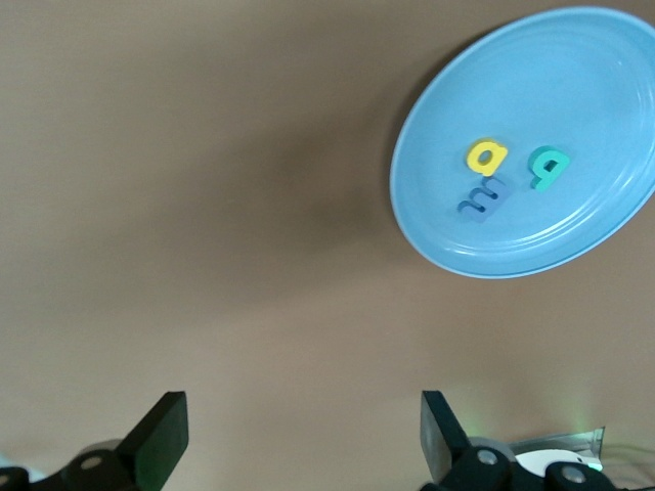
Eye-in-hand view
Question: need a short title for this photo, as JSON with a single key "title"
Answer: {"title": "Colourful toy letters on a blue plate"}

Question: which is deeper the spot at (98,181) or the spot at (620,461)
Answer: The spot at (620,461) lies farther out.

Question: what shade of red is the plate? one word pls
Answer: Blue

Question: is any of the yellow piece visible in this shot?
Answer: Yes, there's a yellow letter-like piece in view.

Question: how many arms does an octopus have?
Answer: Eight arms

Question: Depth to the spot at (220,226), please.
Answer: Somewhere near 13 in.

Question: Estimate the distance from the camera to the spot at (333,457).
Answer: Close to 21 in.

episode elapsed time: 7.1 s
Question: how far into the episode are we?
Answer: 7.1 s

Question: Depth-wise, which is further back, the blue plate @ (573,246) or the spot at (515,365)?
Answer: The spot at (515,365) is farther.

